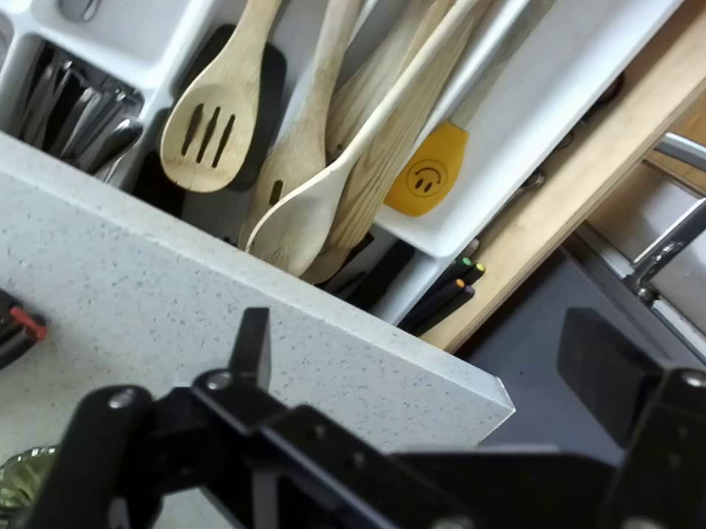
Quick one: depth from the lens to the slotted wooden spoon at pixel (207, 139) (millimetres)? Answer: 380 mm, roughly.
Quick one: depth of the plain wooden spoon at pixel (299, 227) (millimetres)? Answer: 416 mm, roughly.
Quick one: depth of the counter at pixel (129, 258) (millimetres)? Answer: 323 mm, roughly.
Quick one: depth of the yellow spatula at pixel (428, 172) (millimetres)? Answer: 479 mm, roughly.
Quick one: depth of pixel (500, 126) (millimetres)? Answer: 474 mm, roughly.
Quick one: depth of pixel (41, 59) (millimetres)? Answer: 377 mm, roughly.
